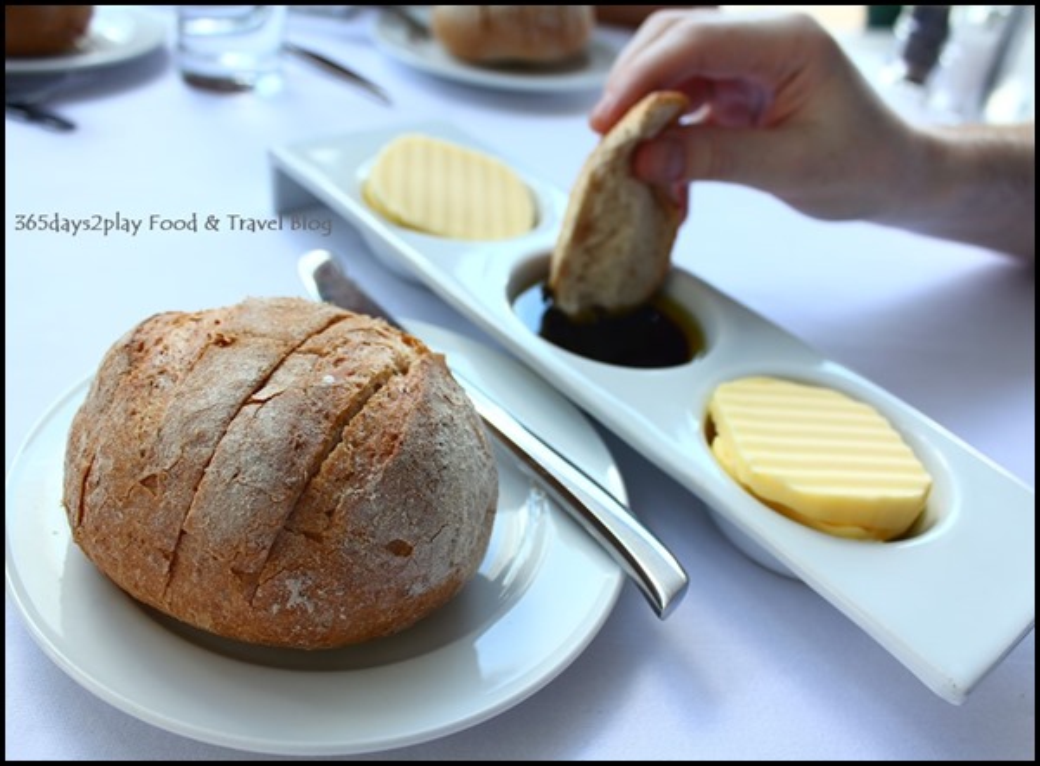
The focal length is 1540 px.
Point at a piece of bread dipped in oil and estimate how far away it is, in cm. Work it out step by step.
Pixel: (616, 222)
Endpoints: (589, 317), (656, 92)
Size in pixels = √((656 - 589)² + (317 - 92)²) = 235 px
True size ≈ 8.2 cm
Depth = focal length × true size / size in pixels = 1540 × 8.2 / 235 = 53.7 cm
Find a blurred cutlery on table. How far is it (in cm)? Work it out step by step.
Pixel: (338, 70)
Endpoints: (284, 42), (391, 102)
Size in pixels = √((391 - 284)² + (102 - 42)²) = 123 px
True size ≈ 5.9 cm
Depth = focal length × true size / size in pixels = 1540 × 5.9 / 123 = 73.9 cm
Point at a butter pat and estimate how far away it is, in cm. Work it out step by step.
Pixel: (817, 457)
Endpoints: (710, 402), (923, 509)
Size in pixels = √((923 - 710)² + (509 - 402)²) = 238 px
True size ≈ 7.0 cm
Depth = focal length × true size / size in pixels = 1540 × 7.0 / 238 = 45.3 cm
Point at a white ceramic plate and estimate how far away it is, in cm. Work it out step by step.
Pixel: (667, 412)
Endpoints: (277, 147), (1030, 625)
Size in pixels = √((1030 - 277)² + (625 - 147)²) = 892 px
True size ≈ 26.3 cm
Depth = focal length × true size / size in pixels = 1540 × 26.3 / 892 = 45.4 cm
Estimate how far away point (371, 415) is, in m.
0.38
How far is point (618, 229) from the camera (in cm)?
53.6
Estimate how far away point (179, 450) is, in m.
0.37
